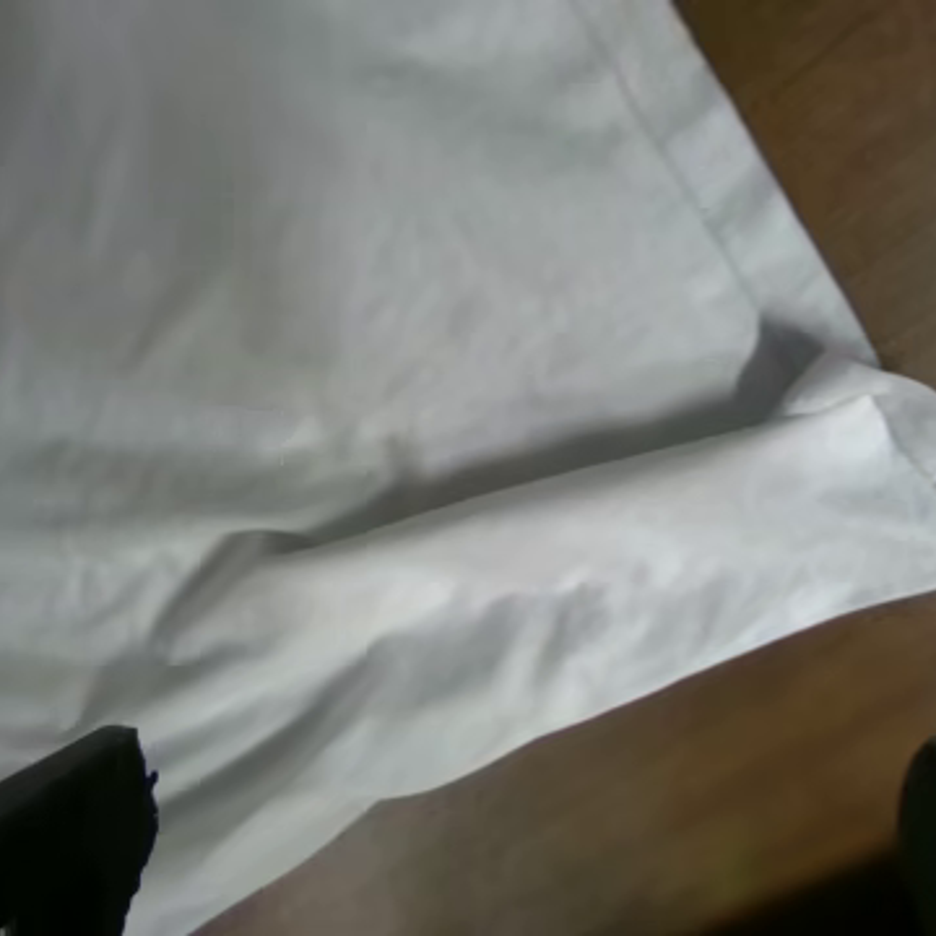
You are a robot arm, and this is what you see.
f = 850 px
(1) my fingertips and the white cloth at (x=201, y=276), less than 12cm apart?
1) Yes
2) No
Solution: 2) No
